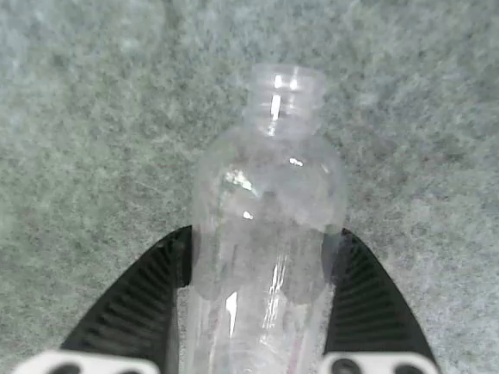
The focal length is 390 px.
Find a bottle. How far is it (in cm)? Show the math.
Pixel: (269, 182)
Edge pixels: (193, 221), (340, 229)
Size in pixels = √((340 − 193)² + (229 − 221)²) = 147 px
Physical size ≈ 4.7 cm
Depth = focal length × physical size / size in pixels = 390 × 4.7 / 147 = 12.5 cm
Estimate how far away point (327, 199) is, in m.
0.119
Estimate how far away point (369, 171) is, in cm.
12.2
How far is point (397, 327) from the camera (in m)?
0.086
